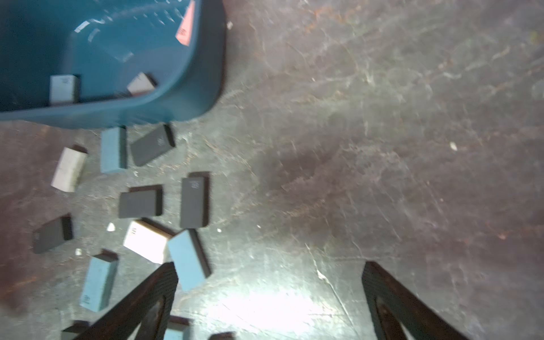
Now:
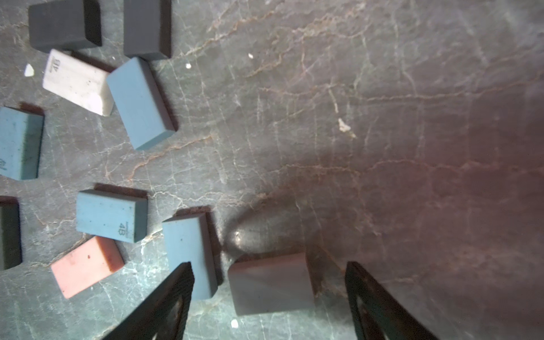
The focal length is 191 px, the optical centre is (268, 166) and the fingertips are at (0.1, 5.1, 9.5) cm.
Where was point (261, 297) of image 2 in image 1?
out of view
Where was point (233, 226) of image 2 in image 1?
out of view
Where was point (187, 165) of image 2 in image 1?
[218, 299]
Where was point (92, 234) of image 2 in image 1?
out of view
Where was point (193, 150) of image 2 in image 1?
[222, 289]
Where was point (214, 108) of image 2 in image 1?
[236, 260]
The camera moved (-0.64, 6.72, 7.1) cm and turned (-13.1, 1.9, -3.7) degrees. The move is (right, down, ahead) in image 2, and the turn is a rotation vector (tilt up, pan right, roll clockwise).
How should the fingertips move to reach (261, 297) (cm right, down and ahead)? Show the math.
In image 1: out of view, so can't triangulate
Depth by eye ≈ 10.3 cm
Right of the camera ≈ -0.4 cm
Down from the camera ≈ 6.6 cm
From the fingertips = (right, down, depth) − fingertips = (-0.4, 6.6, 10.3) − (0.1, 5.1, 9.5) = (-0.5, 1.5, 0.8) cm
Between the fingers? maybe
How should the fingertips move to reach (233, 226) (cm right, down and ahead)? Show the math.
In image 1: out of view, so can't triangulate
Depth by eye ≈ 11.4 cm
Right of the camera ≈ -2.1 cm
Down from the camera ≈ 3.3 cm
From the fingertips = (right, down, depth) − fingertips = (-2.1, 3.3, 11.4) − (0.1, 5.1, 9.5) = (-2.2, -1.8, 1.9) cm
Between the fingers? no
